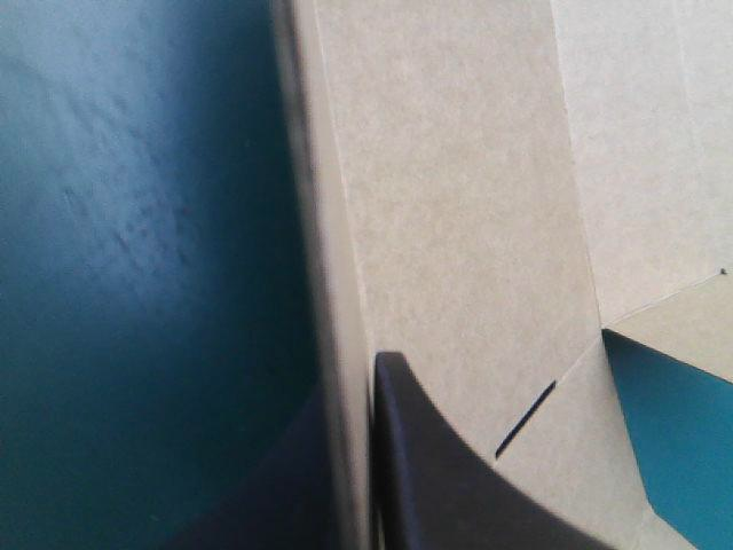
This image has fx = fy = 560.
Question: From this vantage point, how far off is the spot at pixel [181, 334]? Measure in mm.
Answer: ~248 millimetres.

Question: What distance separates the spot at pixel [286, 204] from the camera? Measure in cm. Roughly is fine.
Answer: ~27 centimetres.

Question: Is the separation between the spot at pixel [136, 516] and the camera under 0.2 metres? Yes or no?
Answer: No.

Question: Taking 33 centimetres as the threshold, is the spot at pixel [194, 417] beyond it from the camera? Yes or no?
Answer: No.

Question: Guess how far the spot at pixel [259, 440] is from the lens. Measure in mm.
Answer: ~254 millimetres.

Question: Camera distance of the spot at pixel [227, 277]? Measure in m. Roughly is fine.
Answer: ~0.26 metres.

